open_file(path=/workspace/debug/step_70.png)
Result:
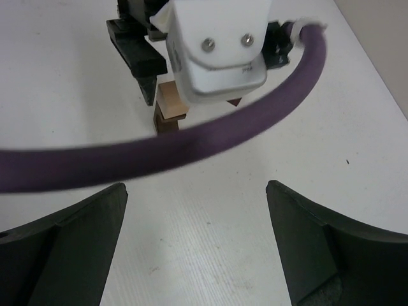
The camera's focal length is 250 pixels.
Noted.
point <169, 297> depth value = 11 inches
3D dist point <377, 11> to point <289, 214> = 22 inches
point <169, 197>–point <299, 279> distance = 9 inches
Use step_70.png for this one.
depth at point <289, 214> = 4 inches
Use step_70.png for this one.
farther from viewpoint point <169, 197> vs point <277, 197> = point <169, 197>
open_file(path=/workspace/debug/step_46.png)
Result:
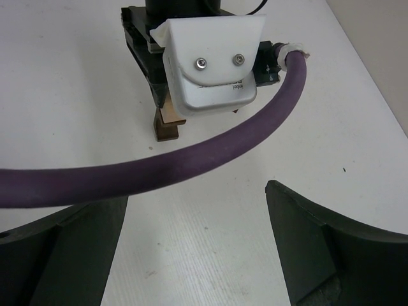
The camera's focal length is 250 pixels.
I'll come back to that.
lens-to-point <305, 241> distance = 4 inches
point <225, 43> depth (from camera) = 5 inches
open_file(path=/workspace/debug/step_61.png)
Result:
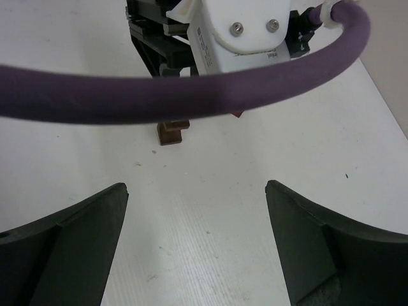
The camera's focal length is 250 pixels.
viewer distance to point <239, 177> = 14 inches
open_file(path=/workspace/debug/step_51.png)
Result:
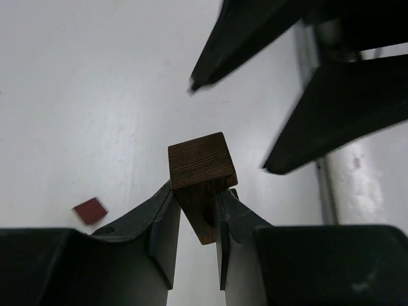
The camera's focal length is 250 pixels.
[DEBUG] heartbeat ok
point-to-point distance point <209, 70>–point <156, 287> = 3 inches
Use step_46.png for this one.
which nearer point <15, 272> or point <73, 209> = point <15, 272>
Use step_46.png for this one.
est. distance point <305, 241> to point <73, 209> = 4 inches
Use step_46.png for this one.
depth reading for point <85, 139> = 13 inches
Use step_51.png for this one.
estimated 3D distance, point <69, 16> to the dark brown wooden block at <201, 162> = 18 inches
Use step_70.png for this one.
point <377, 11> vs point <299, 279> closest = point <299, 279>
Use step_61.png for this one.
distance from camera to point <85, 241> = 4 inches
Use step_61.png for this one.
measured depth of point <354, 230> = 3 inches
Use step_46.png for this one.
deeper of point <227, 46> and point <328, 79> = point <328, 79>
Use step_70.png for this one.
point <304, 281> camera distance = 4 inches
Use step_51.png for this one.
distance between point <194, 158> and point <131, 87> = 13 inches
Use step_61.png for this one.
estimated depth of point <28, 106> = 2 inches
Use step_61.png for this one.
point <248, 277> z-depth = 13 inches
